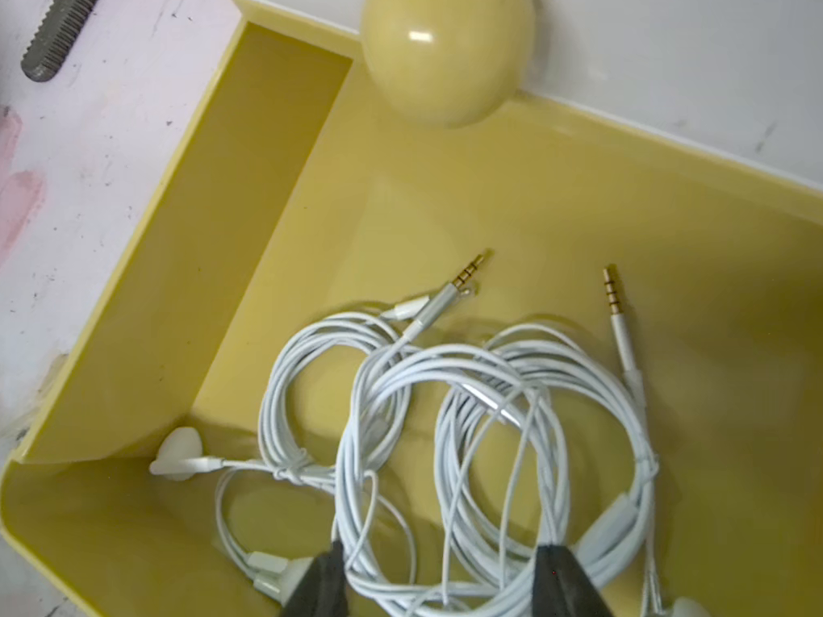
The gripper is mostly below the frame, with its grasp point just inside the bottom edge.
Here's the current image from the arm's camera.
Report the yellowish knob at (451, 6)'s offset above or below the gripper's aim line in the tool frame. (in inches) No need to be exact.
3 up

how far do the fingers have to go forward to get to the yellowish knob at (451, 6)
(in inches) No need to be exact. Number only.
1

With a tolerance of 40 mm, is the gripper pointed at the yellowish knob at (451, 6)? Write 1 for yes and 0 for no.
0

